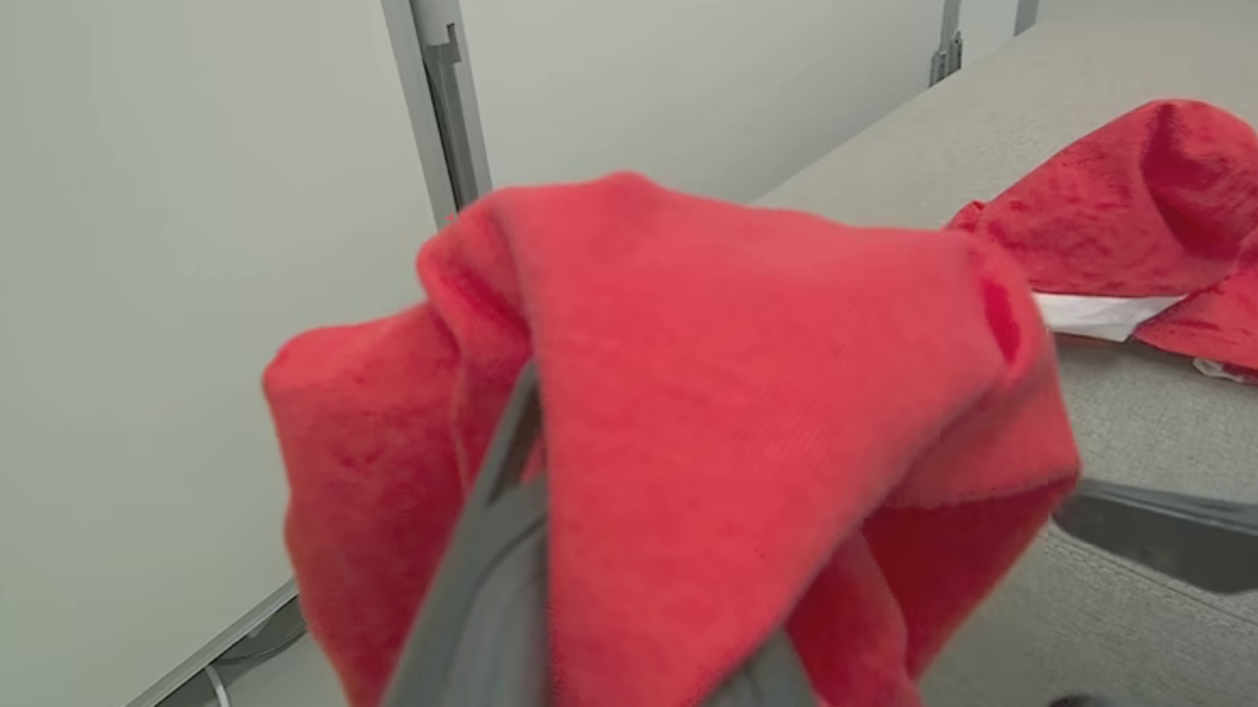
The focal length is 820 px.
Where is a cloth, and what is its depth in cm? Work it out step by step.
Pixel: (1145, 217)
Edge pixels: (1119, 331), (1185, 100)
Size in pixels = √((1185 - 1119)² + (331 - 100)²) = 240 px
Physical size ≈ 12.1 cm
Depth = focal length × physical size / size in pixels = 820 × 12.1 / 240 = 41.3 cm
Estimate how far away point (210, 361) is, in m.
0.631
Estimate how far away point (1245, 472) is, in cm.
37.3
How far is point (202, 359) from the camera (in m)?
0.626
